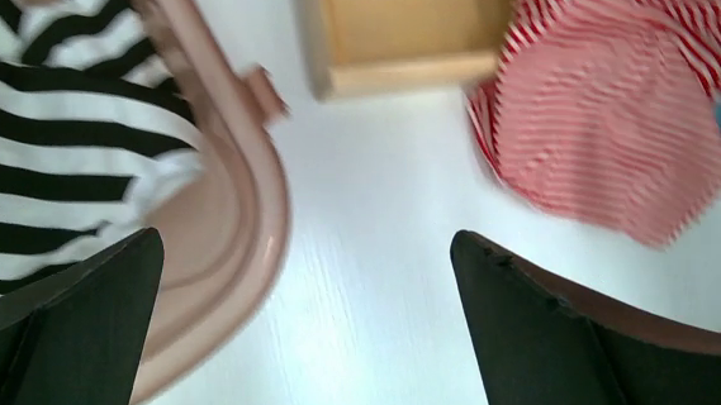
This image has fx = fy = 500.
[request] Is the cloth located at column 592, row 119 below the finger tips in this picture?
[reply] no
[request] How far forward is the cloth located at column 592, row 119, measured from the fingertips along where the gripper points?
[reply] about 266 millimeters
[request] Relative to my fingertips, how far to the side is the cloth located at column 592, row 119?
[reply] right: 263 millimeters
